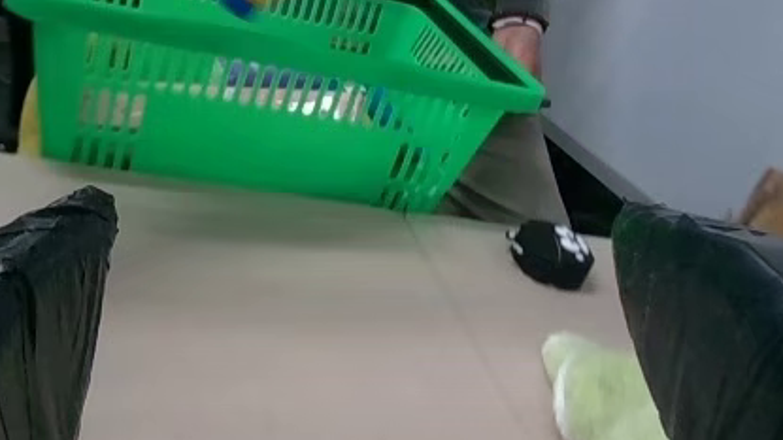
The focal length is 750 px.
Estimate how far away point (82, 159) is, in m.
0.54
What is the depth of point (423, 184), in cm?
59.9
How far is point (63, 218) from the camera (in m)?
0.09
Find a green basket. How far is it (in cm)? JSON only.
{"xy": [283, 91], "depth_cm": 54.0}
